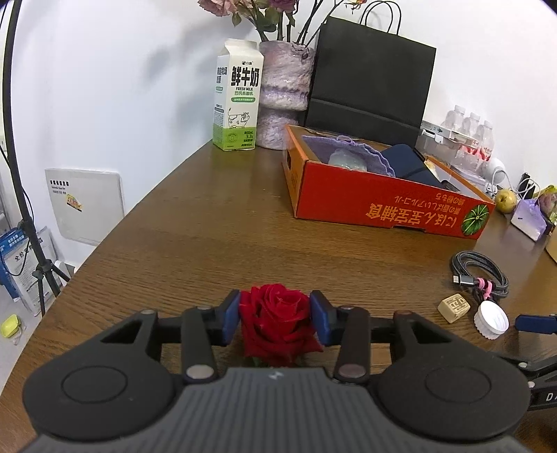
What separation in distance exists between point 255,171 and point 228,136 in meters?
0.123

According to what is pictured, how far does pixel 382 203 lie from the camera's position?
0.972 feet

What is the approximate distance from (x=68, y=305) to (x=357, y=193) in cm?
30.9

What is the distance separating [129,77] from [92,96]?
0.163 m

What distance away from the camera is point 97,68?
0.534m

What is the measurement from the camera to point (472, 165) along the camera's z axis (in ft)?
1.889

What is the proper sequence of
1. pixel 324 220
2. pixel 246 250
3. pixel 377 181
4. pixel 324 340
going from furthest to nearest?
pixel 324 220
pixel 377 181
pixel 246 250
pixel 324 340

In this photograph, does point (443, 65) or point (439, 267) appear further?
point (443, 65)

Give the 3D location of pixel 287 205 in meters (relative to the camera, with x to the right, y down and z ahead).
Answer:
(0.014, -0.035, 0.336)

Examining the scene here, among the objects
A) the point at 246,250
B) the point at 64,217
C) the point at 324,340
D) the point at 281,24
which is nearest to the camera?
the point at 324,340

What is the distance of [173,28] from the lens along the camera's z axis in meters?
0.490

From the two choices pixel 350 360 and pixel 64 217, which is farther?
pixel 64 217

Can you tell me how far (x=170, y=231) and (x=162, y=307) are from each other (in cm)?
10.1

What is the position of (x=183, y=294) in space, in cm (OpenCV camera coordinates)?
(-7.2, 4.8, 18.8)

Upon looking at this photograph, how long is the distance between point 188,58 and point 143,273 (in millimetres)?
609

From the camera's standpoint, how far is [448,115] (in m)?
0.560

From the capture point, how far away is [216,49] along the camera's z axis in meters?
0.529

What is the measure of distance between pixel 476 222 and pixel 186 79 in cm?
72.0

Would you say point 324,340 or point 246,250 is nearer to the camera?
point 324,340

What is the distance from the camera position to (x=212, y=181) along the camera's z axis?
37.0cm

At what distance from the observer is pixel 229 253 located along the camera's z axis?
0.239 m

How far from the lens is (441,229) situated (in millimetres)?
327

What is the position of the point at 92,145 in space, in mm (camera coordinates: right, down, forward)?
(-616, -288, 673)
